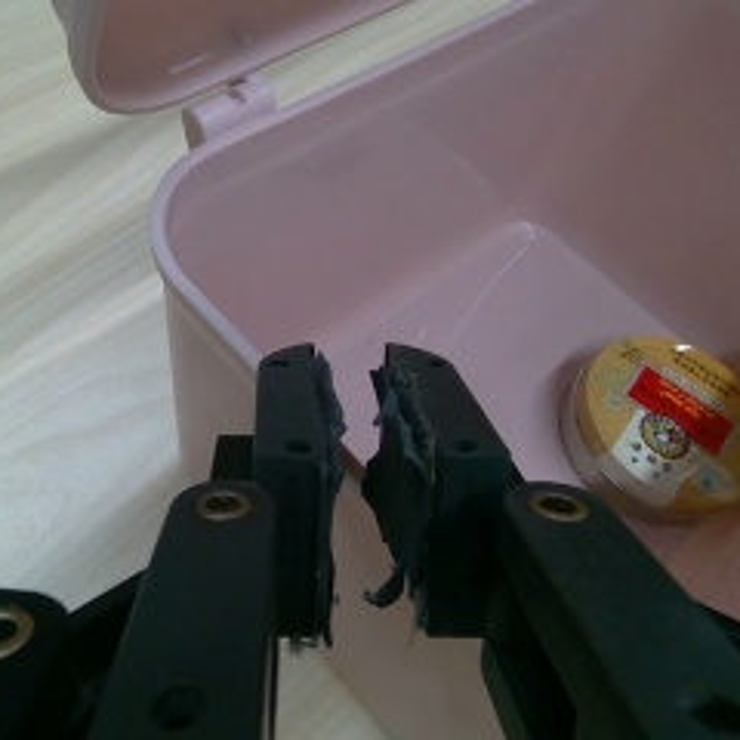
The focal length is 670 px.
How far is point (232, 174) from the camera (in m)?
0.150
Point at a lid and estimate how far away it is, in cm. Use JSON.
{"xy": [158, 50], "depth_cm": 13.4}
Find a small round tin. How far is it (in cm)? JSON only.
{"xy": [661, 420], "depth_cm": 23.9}
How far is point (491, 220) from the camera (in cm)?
29.1
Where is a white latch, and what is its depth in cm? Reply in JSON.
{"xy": [245, 100], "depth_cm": 14.3}
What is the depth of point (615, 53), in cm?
23.4
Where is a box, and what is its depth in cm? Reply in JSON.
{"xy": [618, 171], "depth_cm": 26.9}
